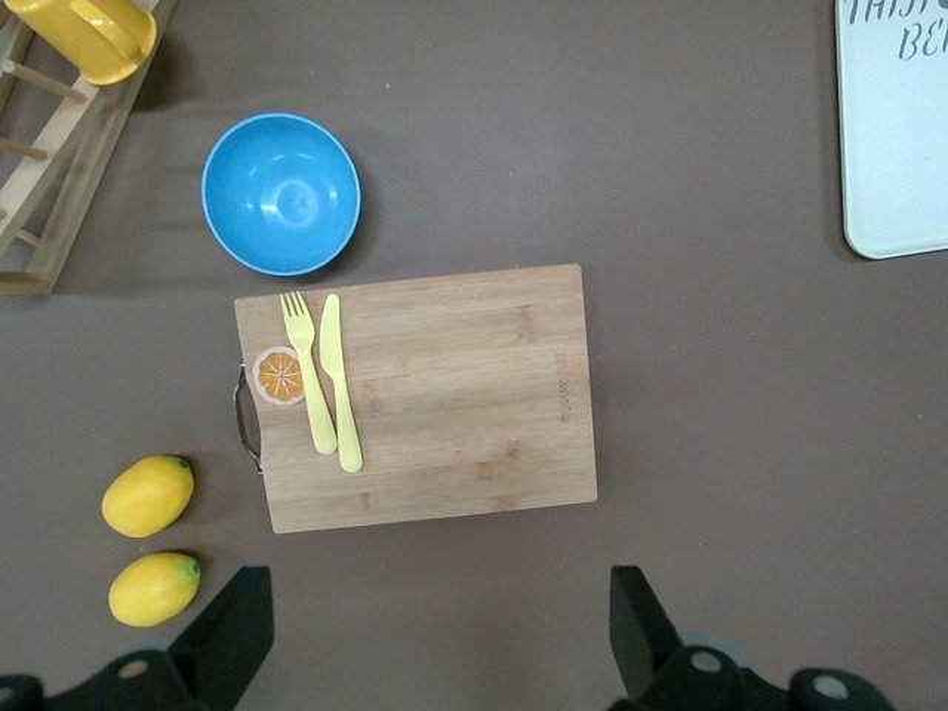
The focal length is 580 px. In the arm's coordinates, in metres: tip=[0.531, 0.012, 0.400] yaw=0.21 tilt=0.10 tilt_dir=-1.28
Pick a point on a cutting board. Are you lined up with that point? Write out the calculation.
Cutting board: pixel (468, 363)
Spot straight below the gripper: (464, 350)
Gap right in the image ≈ 0.003 m
Gap up in the image ≈ -0.013 m
Image right, in the arm's axes = (cos(yaw), sin(yaw)) = (cos(0.21), sin(0.21)) = (0.978, 0.208)
Image up, in the arm's axes = (-sin(yaw), cos(yaw)) = (-0.208, 0.978)
Move = gap right · image right + gap up · image up = 0.003 · (0.978, 0.208) + (-0.013) · (-0.208, 0.978) = (0.006, -0.012) m
New position = tip + move = (0.531, 0.012) + (0.006, -0.012) = (0.537, 0.000) m
Length of the move = √(0.006² + (-0.012)²) = 0.013 m
Lined up (within 0.02 m)? 0.013 < 0.02, so yes
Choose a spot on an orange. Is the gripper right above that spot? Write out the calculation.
Orange: pixel (277, 376)
Spot straight below the gripper: (464, 350)
Gap right in the image ≈ -0.178 m
Gap up in the image ≈ -0.019 m
Image right, in the arm's axes = (cos(yaw), sin(yaw)) = (cos(0.21), sin(0.21)) = (0.978, 0.208)
Image up, in the arm's axes = (-sin(yaw), cos(yaw)) = (-0.208, 0.978)
Move = gap right · image right + gap up · image up = -0.178 · (0.978, 0.208) + (-0.019) · (-0.208, 0.978) = (-0.170, -0.056) m
New position = tip + move = (0.531, 0.012) + (-0.170, -0.056) = (0.361, -0.044) m
Length of the move = √((-0.170)² + (-0.056)²) = 0.179 m
Lined up (within 0.02 m)? 0.179 ≥ 0.02, so no
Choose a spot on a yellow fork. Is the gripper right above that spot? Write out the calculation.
Yellow fork: pixel (301, 329)
Spot straight below the gripper: (464, 350)
Gap right in the image ≈ -0.152 m
Gap up in the image ≈ 0.025 m
Image right, in the arm's axes = (cos(yaw), sin(yaw)) = (cos(0.21), sin(0.21)) = (0.978, 0.208)
Image up, in the arm's axes = (-sin(yaw), cos(yaw)) = (-0.208, 0.978)
Move = gap right · image right + gap up · image up = -0.152 · (0.978, 0.208) + 0.025 · (-0.208, 0.978) = (-0.154, -0.007) m
New position = tip + move = (0.531, 0.012) + (-0.154, -0.007) = (0.377, 0.005) m
Length of the move = √((-0.154)² + (-0.007)²) = 0.154 m
Lined up (within 0.02 m)? 0.154 ≥ 0.02, so no
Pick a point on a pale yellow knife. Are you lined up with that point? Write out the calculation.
Pale yellow knife: pixel (331, 329)
Spot straight below the gripper: (464, 350)
Gap right in the image ≈ -0.126 m
Gap up in the image ≈ 0.024 m
Image right, in the arm's axes = (cos(yaw), sin(yaw)) = (cos(0.21), sin(0.21)) = (0.978, 0.208)
Image up, in the arm's axes = (-sin(yaw), cos(yaw)) = (-0.208, 0.978)
Move = gap right · image right + gap up · image up = -0.126 · (0.978, 0.208) + 0.024 · (-0.208, 0.978) = (-0.128, -0.003) m
New position = tip + move = (0.531, 0.012) + (-0.128, -0.003) = (0.403, 0.009) m
Length of the move = √((-0.128)² + (-0.003)²) = 0.128 m
Lined up (within 0.02 m)? 0.128 ≥ 0.02, so no
